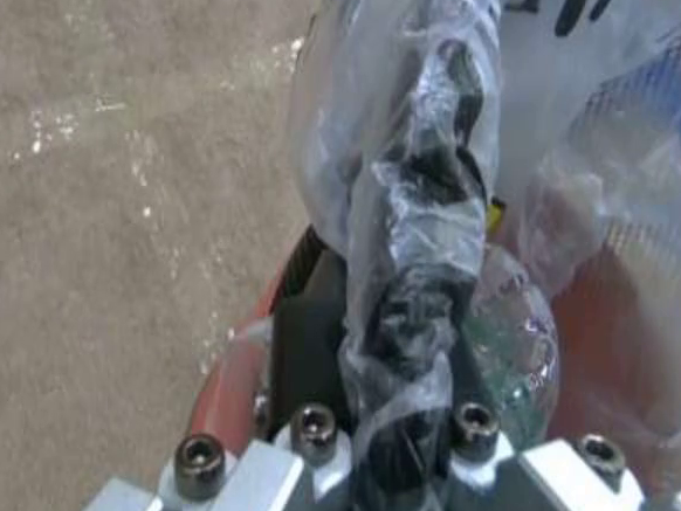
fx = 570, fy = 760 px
The estimated depth of the spot at pixel (103, 47) from the camera is 23.9 inches.
Relative to the camera, the spot at pixel (125, 154) sits at a depth of 22.5 inches.
The picture puts the spot at pixel (195, 173) at a depth of 23.5 inches.
For the spot at pixel (80, 422) versus the spot at pixel (109, 116), the deeper object is the spot at pixel (109, 116).
The z-distance from the camera to the spot at pixel (95, 63) is 23.4 inches.
The distance between the lens and the spot at pixel (98, 152) is 22.0 inches.
In the real scene, the spot at pixel (98, 152) and the spot at pixel (195, 173) are separated by 3.8 inches, point to point.
